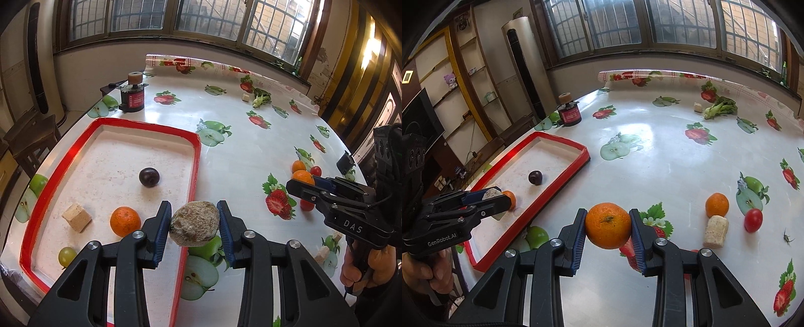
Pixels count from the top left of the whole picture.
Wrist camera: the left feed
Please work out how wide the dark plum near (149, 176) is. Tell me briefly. Just about 28 millimeters.
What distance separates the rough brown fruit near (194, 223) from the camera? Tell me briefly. Close to 99 millimeters.
